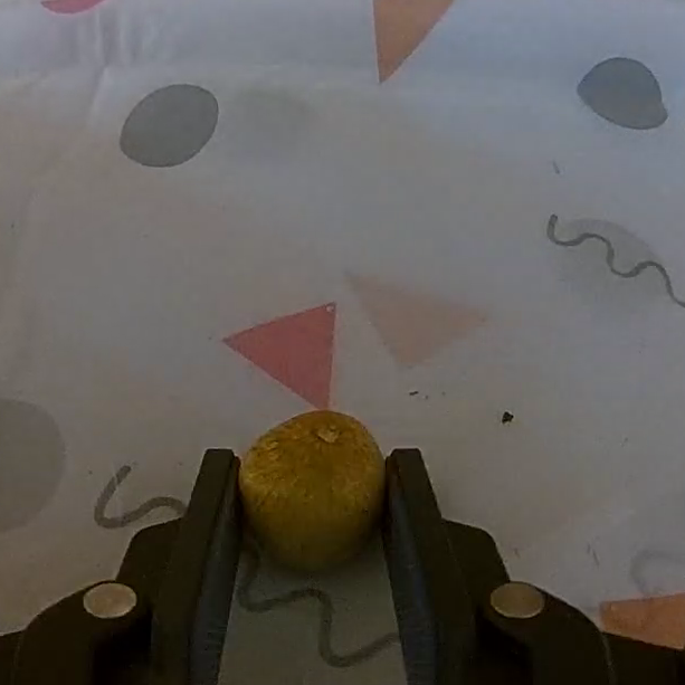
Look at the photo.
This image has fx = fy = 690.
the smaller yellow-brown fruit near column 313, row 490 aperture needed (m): 0.025
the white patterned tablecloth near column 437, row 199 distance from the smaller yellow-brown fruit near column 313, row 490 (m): 0.090
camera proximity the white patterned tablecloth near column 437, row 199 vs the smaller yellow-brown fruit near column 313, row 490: smaller yellow-brown fruit
